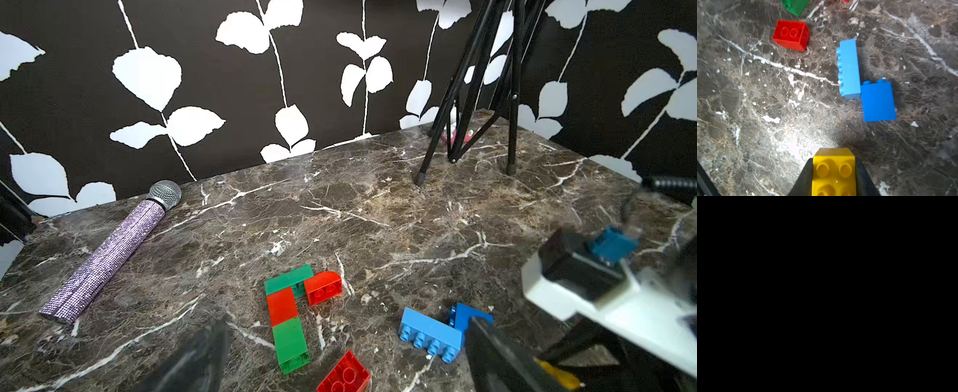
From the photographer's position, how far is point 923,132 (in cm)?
12.8

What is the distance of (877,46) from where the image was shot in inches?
6.21

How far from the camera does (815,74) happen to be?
17.3 centimetres

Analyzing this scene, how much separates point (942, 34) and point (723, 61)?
14.28 inches

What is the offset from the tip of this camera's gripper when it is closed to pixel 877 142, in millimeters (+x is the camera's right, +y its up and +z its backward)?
(60, -1, -44)

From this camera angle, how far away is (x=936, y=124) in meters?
0.126

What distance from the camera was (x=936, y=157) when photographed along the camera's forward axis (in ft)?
0.396

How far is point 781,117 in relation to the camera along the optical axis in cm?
17.5

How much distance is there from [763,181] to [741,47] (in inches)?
8.79

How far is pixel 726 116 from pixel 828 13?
0.791 ft

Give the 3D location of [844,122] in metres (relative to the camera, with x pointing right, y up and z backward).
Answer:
(0.024, -0.032, -0.151)

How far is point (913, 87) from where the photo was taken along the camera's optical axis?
0.138 metres

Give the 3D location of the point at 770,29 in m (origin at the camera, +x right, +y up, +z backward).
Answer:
(-0.103, 0.116, -0.208)

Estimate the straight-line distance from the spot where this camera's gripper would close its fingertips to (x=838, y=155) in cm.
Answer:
1.7

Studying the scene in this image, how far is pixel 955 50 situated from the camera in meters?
0.133

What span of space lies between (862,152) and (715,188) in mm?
242

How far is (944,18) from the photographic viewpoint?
142 mm

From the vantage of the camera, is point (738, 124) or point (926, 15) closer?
point (926, 15)

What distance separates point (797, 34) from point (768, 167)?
0.624 feet

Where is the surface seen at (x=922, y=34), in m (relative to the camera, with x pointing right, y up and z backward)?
(0.130, 0.081, -0.146)

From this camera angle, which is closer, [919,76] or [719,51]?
[919,76]

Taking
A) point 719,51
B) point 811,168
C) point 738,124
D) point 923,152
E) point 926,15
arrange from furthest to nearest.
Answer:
point 719,51, point 738,124, point 926,15, point 923,152, point 811,168

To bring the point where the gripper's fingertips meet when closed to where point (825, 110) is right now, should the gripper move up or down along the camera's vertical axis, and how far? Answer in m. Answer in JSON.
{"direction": "up", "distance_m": 0.035}

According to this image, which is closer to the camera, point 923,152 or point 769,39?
point 923,152

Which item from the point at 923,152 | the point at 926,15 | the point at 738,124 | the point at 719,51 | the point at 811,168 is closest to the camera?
the point at 811,168

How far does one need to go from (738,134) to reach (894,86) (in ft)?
0.829

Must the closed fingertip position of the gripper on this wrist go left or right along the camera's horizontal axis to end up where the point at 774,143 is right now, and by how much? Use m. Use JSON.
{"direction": "left", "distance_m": 0.086}
